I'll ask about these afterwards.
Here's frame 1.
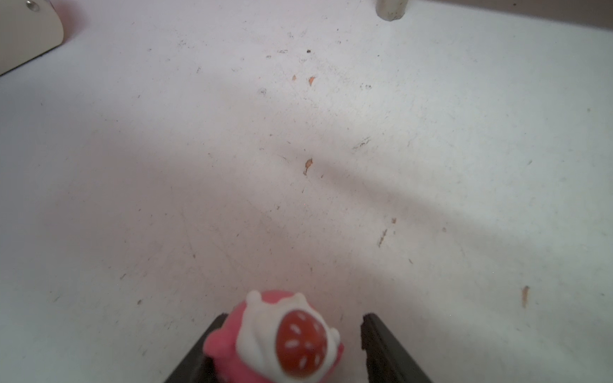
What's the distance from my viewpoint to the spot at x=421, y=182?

~138 mm

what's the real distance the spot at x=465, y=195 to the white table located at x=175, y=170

~168 mm

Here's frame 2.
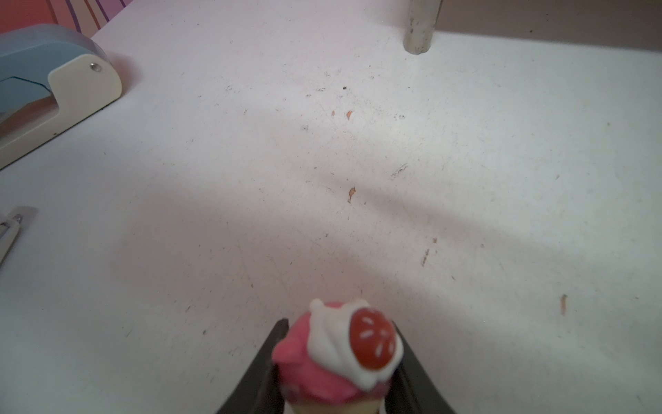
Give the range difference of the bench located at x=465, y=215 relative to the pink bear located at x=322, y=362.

~79 mm

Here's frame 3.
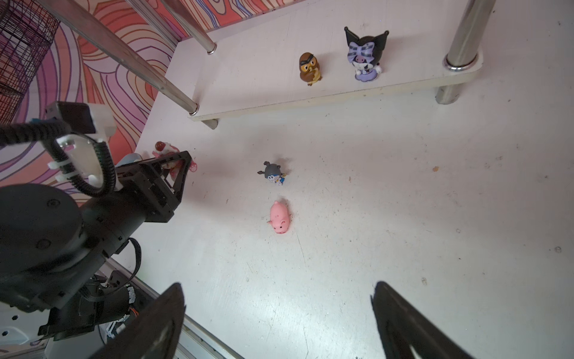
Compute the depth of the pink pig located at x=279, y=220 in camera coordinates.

~335 mm

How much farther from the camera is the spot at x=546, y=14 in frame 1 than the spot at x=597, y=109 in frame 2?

29 mm

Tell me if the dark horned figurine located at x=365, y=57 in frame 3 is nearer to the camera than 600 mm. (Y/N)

Y

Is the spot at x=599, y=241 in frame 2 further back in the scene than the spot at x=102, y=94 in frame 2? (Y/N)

N

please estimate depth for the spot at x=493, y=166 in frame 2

~149 mm

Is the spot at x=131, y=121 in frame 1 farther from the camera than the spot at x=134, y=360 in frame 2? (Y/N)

Y

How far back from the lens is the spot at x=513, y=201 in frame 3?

~235 mm

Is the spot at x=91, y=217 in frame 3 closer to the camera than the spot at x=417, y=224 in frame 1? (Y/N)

N

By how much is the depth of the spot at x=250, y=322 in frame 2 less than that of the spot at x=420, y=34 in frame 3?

150 mm

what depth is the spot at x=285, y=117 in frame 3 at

~423 mm

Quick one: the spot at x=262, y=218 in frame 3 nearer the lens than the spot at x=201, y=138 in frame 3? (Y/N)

Y

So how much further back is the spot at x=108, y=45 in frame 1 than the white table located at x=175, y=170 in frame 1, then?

~41 mm

